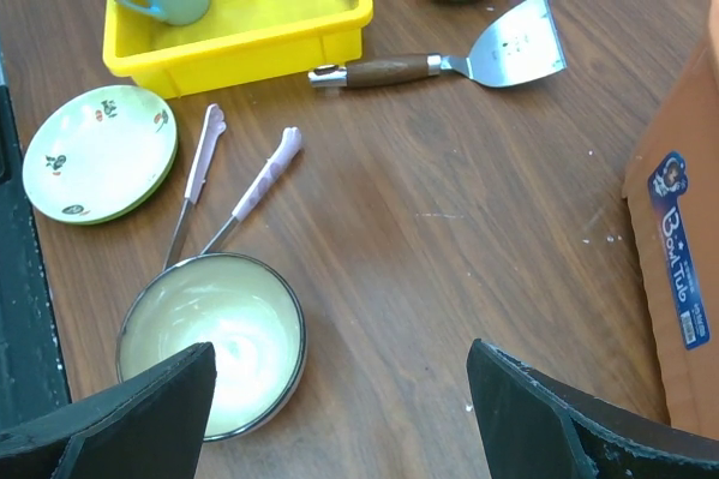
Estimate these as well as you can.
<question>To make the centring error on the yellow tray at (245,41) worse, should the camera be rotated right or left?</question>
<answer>right</answer>
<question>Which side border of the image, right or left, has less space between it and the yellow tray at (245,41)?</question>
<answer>left</answer>
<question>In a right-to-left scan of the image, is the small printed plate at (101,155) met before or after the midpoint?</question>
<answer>after</answer>
